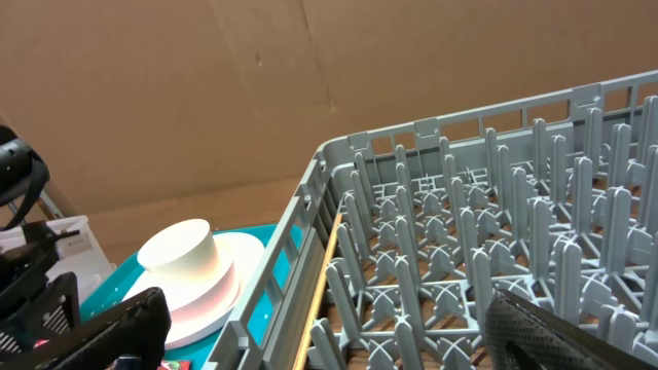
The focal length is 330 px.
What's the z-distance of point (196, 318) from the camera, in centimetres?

34 centimetres from the camera.

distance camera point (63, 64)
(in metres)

Roughly 0.66 metres.

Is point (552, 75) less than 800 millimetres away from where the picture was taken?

Yep.

